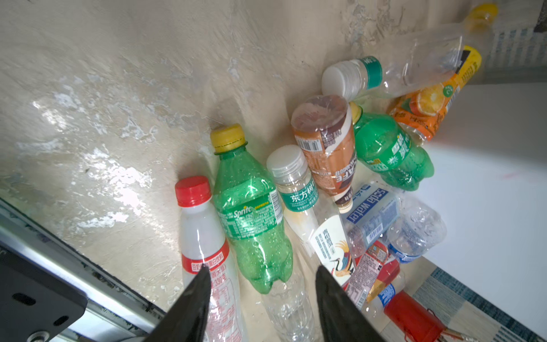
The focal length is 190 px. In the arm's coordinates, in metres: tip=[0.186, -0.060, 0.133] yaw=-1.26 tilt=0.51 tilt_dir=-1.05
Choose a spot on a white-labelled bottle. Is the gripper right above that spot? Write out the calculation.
White-labelled bottle: pixel (202, 238)
Where the gripper would land: (209, 189)
Error right in the picture ≈ -0.012 m
Error up in the picture ≈ -0.038 m
Picture right, in the arm's axes = (cos(yaw), sin(yaw)) = (cos(-1.26), sin(-1.26)) = (0.306, -0.952)
Picture up, in the arm's axes = (-sin(yaw), cos(yaw)) = (0.952, 0.306)
Move = error right * picture right + error up * picture up = -0.012 * (0.306, -0.952) + (-0.038) * (0.952, 0.306) = (-0.040, 0.000) m
New position = tip + move = (0.186, -0.060) + (-0.040, 0.000) = (0.146, -0.060) m
Distance to move = sqrt((-0.040)^2 + 0.000^2) = 0.040 m
Lined up (within 0.02 m)? 0.040 >= 0.02, so no
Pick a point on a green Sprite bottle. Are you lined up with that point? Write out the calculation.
Green Sprite bottle: pixel (246, 197)
Where the gripper would land: (209, 189)
Error right in the picture ≈ 0.026 m
Error up in the picture ≈ -0.003 m
Picture right, in the arm's axes = (cos(yaw), sin(yaw)) = (cos(-1.26), sin(-1.26)) = (0.306, -0.952)
Picture up, in the arm's axes = (-sin(yaw), cos(yaw)) = (0.952, 0.306)
Move = error right * picture right + error up * picture up = 0.026 * (0.306, -0.952) + (-0.003) * (0.952, 0.306) = (0.005, -0.026) m
New position = tip + move = (0.186, -0.060) + (0.005, -0.026) = (0.191, -0.086) m
Distance to move = sqrt(0.005^2 + (-0.026)^2) = 0.026 m
Lined up (within 0.02 m)? 0.026 >= 0.02, so no
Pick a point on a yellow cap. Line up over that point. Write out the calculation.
Yellow cap: pixel (226, 137)
Where the gripper would land: (209, 189)
Error right in the picture ≈ 0.018 m
Error up in the picture ≈ 0.045 m
Picture right, in the arm's axes = (cos(yaw), sin(yaw)) = (cos(-1.26), sin(-1.26)) = (0.306, -0.952)
Picture up, in the arm's axes = (-sin(yaw), cos(yaw)) = (0.952, 0.306)
Move = error right * picture right + error up * picture up = 0.018 * (0.306, -0.952) + 0.045 * (0.952, 0.306) = (0.048, -0.003) m
New position = tip + move = (0.186, -0.060) + (0.048, -0.003) = (0.234, -0.063) m
Distance to move = sqrt(0.048^2 + (-0.003)^2) = 0.048 m
Lined up already (within 0.02 m)? 0.048 >= 0.02, so no
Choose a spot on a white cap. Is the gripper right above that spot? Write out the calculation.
White cap: pixel (285, 163)
Where the gripper would land: (209, 189)
Error right in the picture ≈ 0.071 m
Error up in the picture ≈ 0.018 m
Picture right, in the arm's axes = (cos(yaw), sin(yaw)) = (cos(-1.26), sin(-1.26)) = (0.306, -0.952)
Picture up, in the arm's axes = (-sin(yaw), cos(yaw)) = (0.952, 0.306)
Move = error right * picture right + error up * picture up = 0.071 * (0.306, -0.952) + 0.018 * (0.952, 0.306) = (0.039, -0.062) m
New position = tip + move = (0.186, -0.060) + (0.039, -0.062) = (0.225, -0.122) m
Distance to move = sqrt(0.039^2 + (-0.062)^2) = 0.073 m
Lined up (within 0.02 m)? 0.073 >= 0.02, so no
